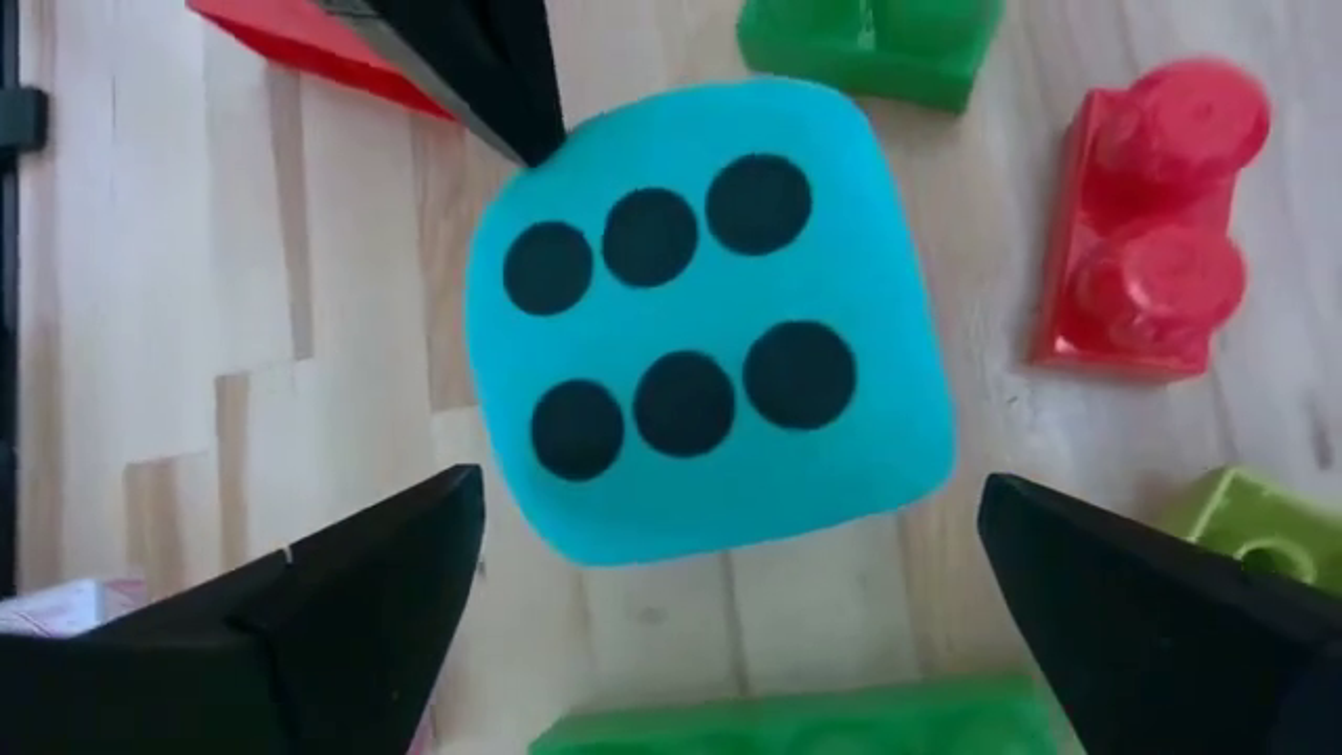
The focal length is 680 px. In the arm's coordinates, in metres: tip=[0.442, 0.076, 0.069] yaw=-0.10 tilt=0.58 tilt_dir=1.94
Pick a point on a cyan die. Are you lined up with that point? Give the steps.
Cyan die: at (705, 359)
Spot straight below the gripper: (738, 496)
Error right in the picture ≈ -0.004 m
Error up in the picture ≈ 0.021 m
Picture right, in the arm's axes = (cos(yaw), sin(yaw)) = (cos(-0.10), sin(-0.10)) = (0.995, -0.100)
Picture up, in the arm's axes = (-sin(yaw), cos(yaw)) = (0.100, 0.995)
Move = error right * picture right + error up * picture up = -0.004 * (0.995, -0.100) + 0.021 * (0.100, 0.995) = (-0.002, 0.021) m
Goal = tip + move = (0.442, 0.076) + (-0.002, 0.021) = (0.440, 0.097) m
Length of the move = sqrt((-0.002)^2 + 0.021^2) = 0.021 m
Lined up (within 0.02 m)? 0.021 >= 0.02, so no
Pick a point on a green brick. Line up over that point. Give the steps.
Green brick: at (888, 49)
Spot straight below the gripper: (738, 496)
Error right in the picture ≈ 0.028 m
Error up in the picture ≈ 0.107 m
Picture right, in the arm's axes = (cos(yaw), sin(yaw)) = (cos(-0.10), sin(-0.10)) = (0.995, -0.100)
Picture up, in the arm's axes = (-sin(yaw), cos(yaw)) = (0.100, 0.995)
Move = error right * picture right + error up * picture up = 0.028 * (0.995, -0.100) + 0.107 * (0.100, 0.995) = (0.039, 0.104) m
Goal = tip + move = (0.442, 0.076) + (0.039, 0.104) = (0.481, 0.180) m
Length of the move = sqrt(0.039^2 + 0.104^2) = 0.111 m
Already lined up (within 0.02 m)? 0.111 >= 0.02, so no
